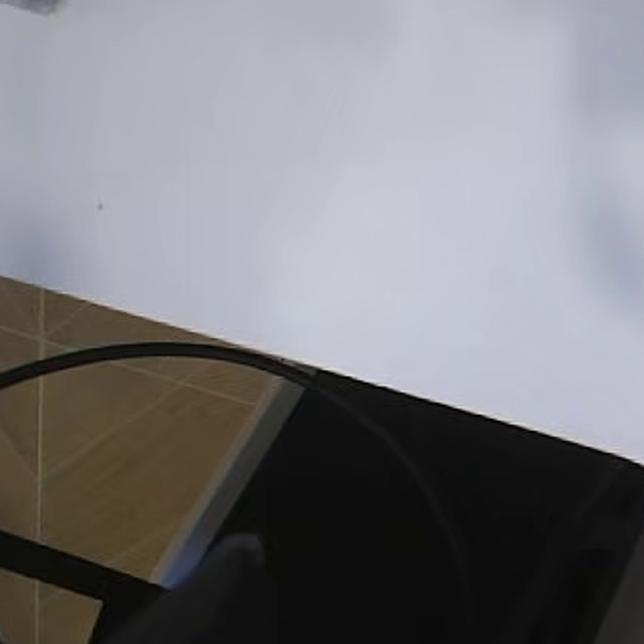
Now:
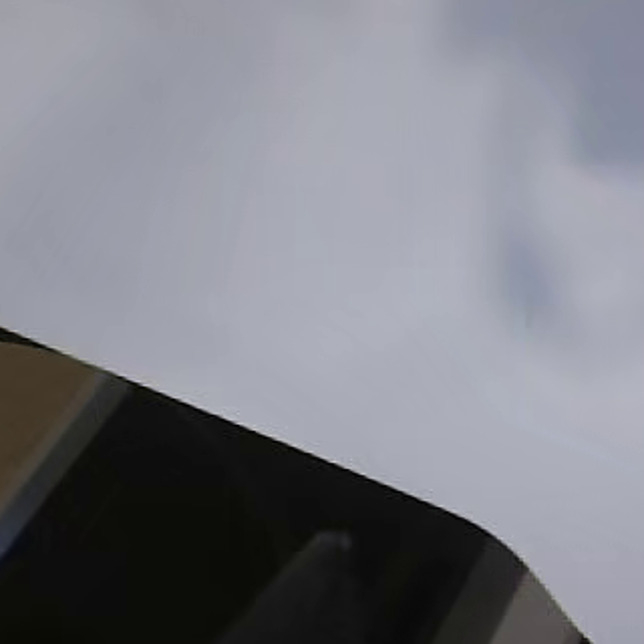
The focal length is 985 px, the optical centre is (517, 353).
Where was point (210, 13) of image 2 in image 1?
[347, 10]
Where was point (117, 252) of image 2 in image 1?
[284, 246]
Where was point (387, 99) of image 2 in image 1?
[516, 64]
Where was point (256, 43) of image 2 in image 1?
[391, 31]
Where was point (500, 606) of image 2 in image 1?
out of view
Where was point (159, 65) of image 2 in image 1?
[307, 66]
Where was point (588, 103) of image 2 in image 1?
out of view
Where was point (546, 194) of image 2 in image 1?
out of view
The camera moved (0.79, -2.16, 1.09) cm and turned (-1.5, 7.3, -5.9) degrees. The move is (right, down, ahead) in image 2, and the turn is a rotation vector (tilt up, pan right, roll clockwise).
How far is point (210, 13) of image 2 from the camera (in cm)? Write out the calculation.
Same point in image 1: (347, 10)
Lens distortion: small
With the camera's turn undone = (347, 10) rotated by (1.5, -7.3, 5.9) degrees = (251, -52)
Disparity in y = -52 - 13 = -65 px
Pixels from centre = -52 - 353 = -405 px
Depth = (focal length × move down - pixels from centre × move ahead) / disparity = (985 × (-2.16) - (-405) × 1.09) / (-65) = (-2127.6 - (-441.45)) / (-65) = -1686.15 / (-65) = 25.9 cm
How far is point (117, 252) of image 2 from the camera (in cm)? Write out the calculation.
Same point in image 1: (284, 246)
Lens distortion: small
With the camera's turn undone = (284, 246) rotated by (1.5, -7.3, 5.9) degrees = (160, 184)
Disparity in y = 184 - 252 = -68 px
Pixels from centre = 184 - 353 = -169 px
Depth = (focal length × move down - pixels from centre × move ahead) / disparity = (985 × (-2.16) - (-169) × 1.09) / (-68) = (-2127.6 - (-184.21)) / (-68) = -1943.39 / (-68) = 28.6 cm
